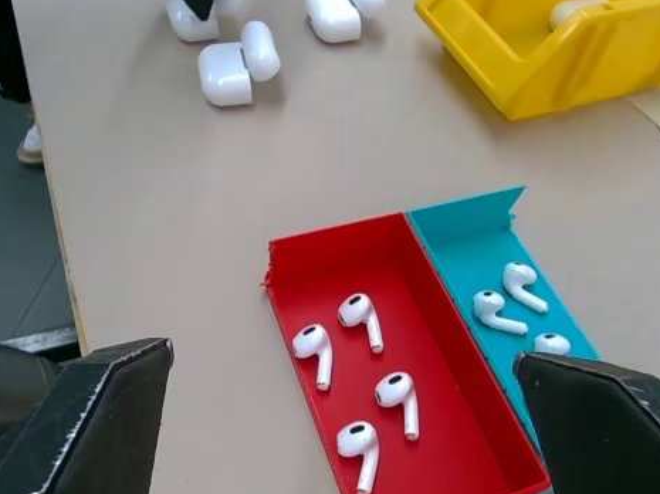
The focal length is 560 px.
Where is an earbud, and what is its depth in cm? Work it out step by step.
Pixel: (356, 313)
Endpoints: (345, 300), (381, 336)
Span in pixels = √((381 - 345)² + (336 - 300)²) = 51 px
True span ≈ 2.4 cm
Distance = focal length × true span / span in pixels = 560 × 2.4 / 51 = 26.4 cm
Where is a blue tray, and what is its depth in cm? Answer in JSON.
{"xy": [470, 242], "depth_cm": 30.5}
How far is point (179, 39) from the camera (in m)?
0.394
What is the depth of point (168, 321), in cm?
26.9
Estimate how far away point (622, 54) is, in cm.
35.0
